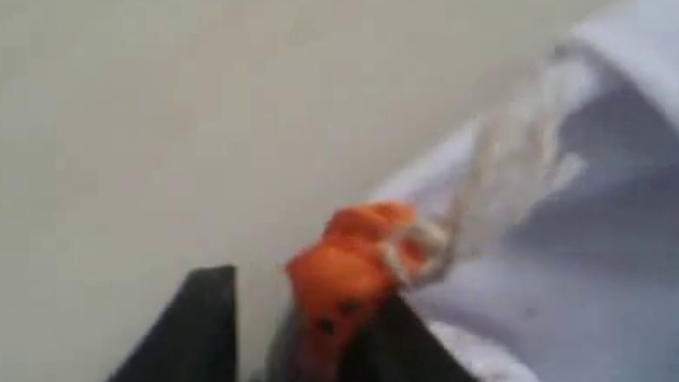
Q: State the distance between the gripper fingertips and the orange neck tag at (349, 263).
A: It's 2.4 centimetres.
